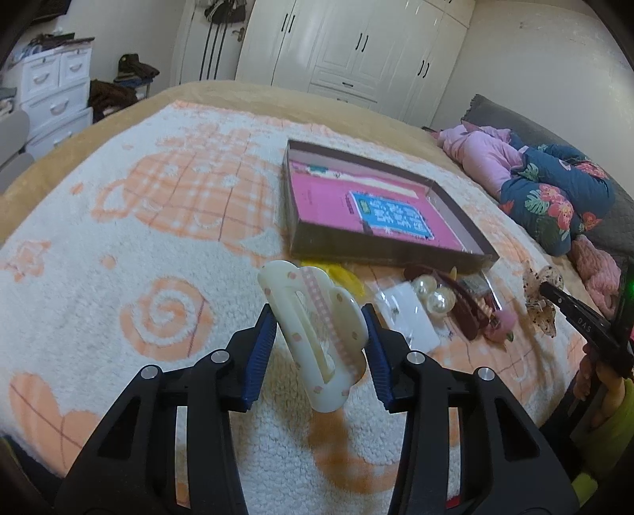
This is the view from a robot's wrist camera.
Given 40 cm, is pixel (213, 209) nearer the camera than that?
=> yes
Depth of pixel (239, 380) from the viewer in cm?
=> 7 cm
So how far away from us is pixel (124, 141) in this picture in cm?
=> 29 cm
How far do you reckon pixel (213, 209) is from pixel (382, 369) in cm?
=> 23 cm
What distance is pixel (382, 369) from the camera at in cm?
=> 7 cm
